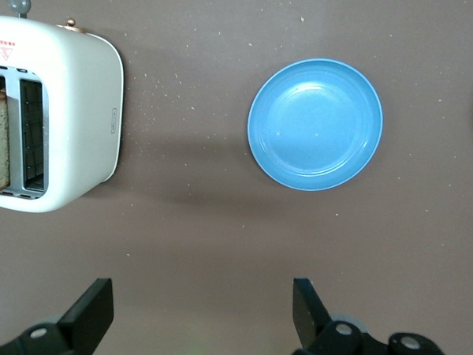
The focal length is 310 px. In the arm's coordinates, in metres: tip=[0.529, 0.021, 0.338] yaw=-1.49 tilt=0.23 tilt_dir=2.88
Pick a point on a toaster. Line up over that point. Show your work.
Toaster: pixel (79, 110)
Spot straight below the gripper: (233, 142)
Offset right in the image ≈ -0.171 m
Offset up in the image ≈ 0.071 m
Image right, in the arm's axes = (cos(yaw), sin(yaw)) = (cos(-1.49), sin(-1.49)) = (0.081, -0.997)
Image up, in the arm's axes = (-sin(yaw), cos(yaw)) = (0.997, 0.081)
Move = offset right × image right + offset up × image up = -0.171 × (0.081, -0.997) + 0.071 × (0.997, 0.081) = (0.057, 0.176) m
Goal = tip + move = (0.529, 0.021) + (0.057, 0.176) = (0.586, 0.197) m
Length of the move = √(0.057² + 0.176²) = 0.185 m
Lined up already (within 0.02 m)? 0.185 ≥ 0.02, so no
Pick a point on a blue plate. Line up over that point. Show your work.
Blue plate: pixel (314, 125)
Spot straight below the gripper: (233, 142)
Offset right in the image ≈ 0.128 m
Offset up in the image ≈ 0.029 m
Image right, in the arm's axes = (cos(yaw), sin(yaw)) = (cos(-1.49), sin(-1.49)) = (0.081, -0.997)
Image up, in the arm's axes = (-sin(yaw), cos(yaw)) = (0.997, 0.081)
Move = offset right × image right + offset up × image up = 0.128 × (0.081, -0.997) + 0.029 × (0.997, 0.081) = (0.039, -0.125) m
Goal = tip + move = (0.529, 0.021) + (0.039, -0.125) = (0.568, -0.104) m
Length of the move = √(0.039² + (-0.125)²) = 0.131 m
Lined up already (within 0.02 m)? 0.131 ≥ 0.02, so no
